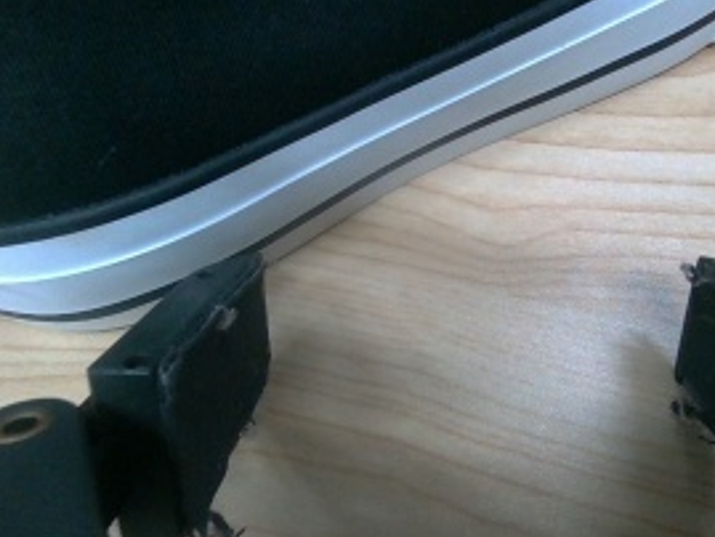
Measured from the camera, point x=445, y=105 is 10.4 centimeters away.
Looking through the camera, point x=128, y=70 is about 7.7 centimeters away.
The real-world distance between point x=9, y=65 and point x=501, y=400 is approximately 8.6 centimeters.
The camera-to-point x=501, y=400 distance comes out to 10.1 centimeters.
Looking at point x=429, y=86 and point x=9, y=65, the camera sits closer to point x=9, y=65.
